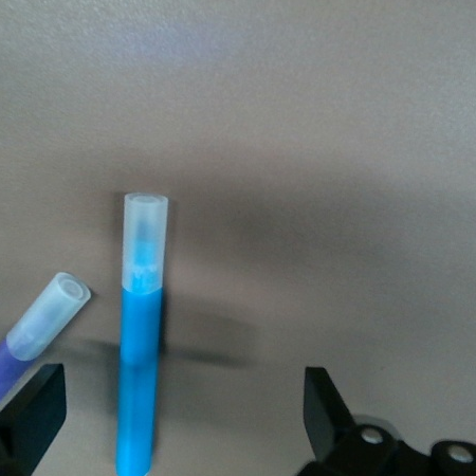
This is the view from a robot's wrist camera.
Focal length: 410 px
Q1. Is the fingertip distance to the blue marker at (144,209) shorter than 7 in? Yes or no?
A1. yes

